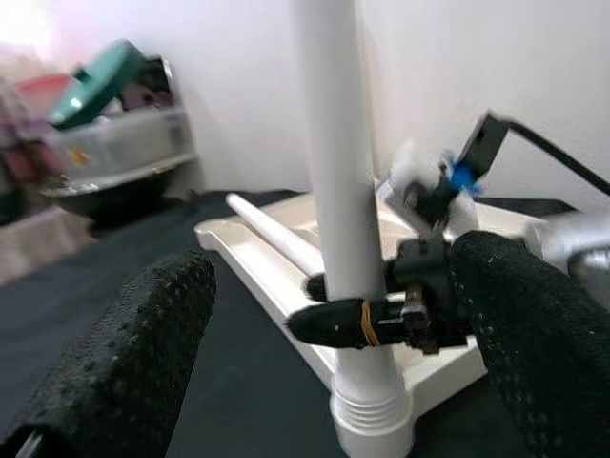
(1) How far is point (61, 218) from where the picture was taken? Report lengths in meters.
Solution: 1.075 meters
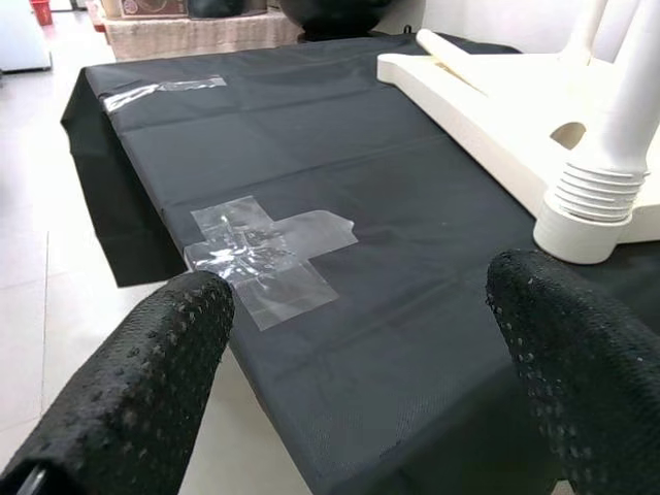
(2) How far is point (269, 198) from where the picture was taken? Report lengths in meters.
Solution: 0.342 meters
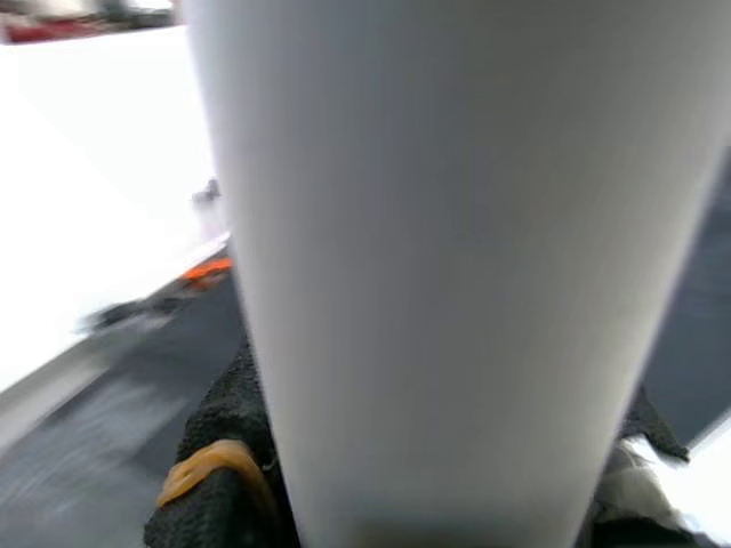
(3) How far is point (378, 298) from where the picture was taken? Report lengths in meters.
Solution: 0.047 meters
